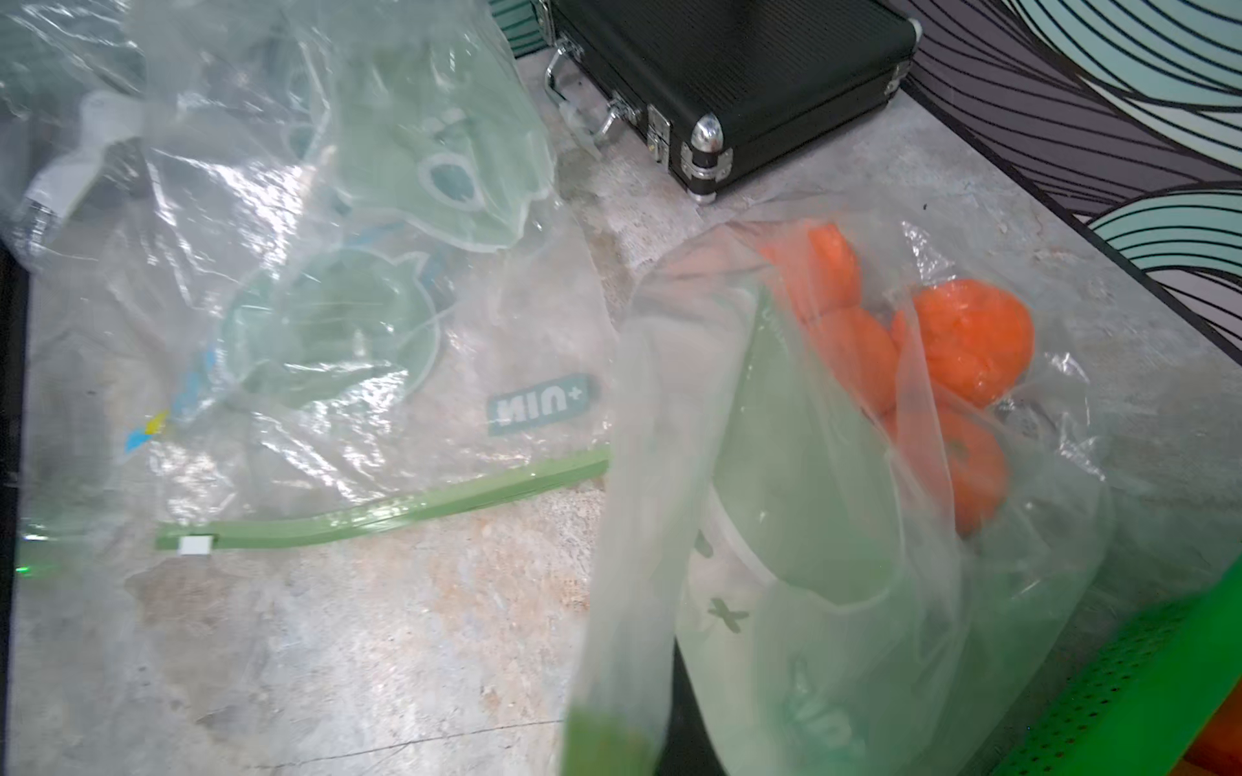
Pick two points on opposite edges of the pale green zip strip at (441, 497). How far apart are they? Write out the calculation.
Actual size ≈ 25.5 cm
Edge pixels: (159, 549), (607, 468)
Apparent size = sqrt((607 - 159)^2 + (549 - 468)^2) = 455 px
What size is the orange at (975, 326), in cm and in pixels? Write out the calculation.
Actual size ≈ 6.4 cm
Edge pixels: (965, 279), (992, 401)
Apparent size = sqrt((992 - 965)^2 + (401 - 279)^2) = 125 px
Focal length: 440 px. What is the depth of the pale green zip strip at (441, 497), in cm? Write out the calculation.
Depth = focal length * actual size / apparent size = 440 * 25.5 / 455 = 24.7 cm
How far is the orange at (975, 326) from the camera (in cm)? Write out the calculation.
Depth = focal length * actual size / apparent size = 440 * 6.4 / 125 = 22.5 cm
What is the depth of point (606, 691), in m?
0.070
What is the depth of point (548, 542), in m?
0.245
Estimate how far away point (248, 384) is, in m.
0.277
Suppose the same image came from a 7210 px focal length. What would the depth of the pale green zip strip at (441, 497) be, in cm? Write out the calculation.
Depth = focal length * actual size / apparent size = 7210 * 25.5 / 455 = 404.1 cm
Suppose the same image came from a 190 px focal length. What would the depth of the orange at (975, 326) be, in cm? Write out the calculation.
Depth = focal length * actual size / apparent size = 190 * 6.4 / 125 = 9.7 cm
